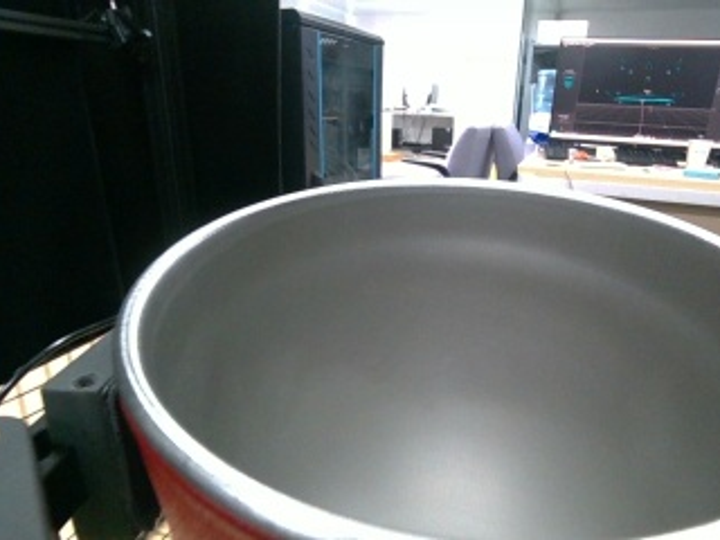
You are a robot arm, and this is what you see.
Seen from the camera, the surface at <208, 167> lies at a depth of 149 cm.
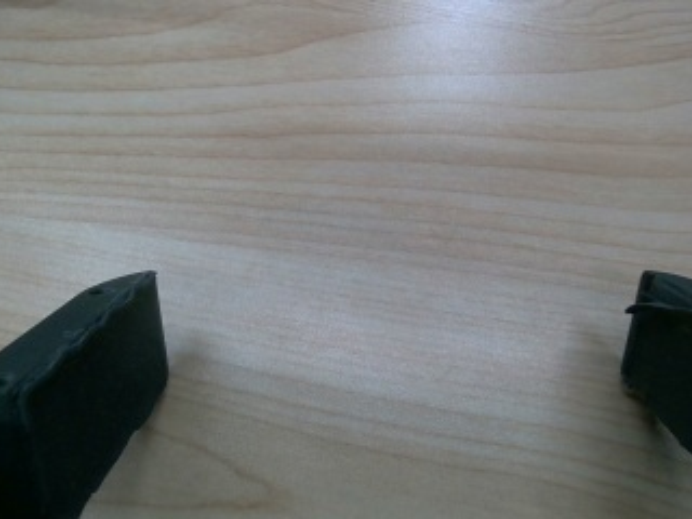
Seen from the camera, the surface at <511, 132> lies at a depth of 12 cm.
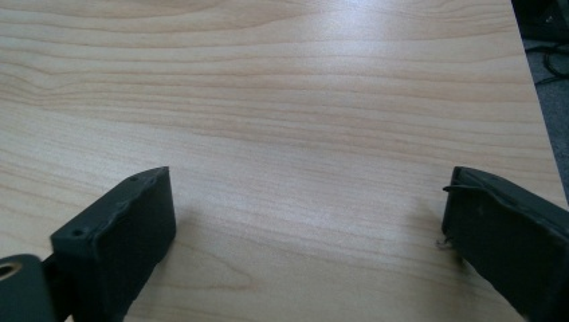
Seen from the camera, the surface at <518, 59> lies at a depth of 13 cm.
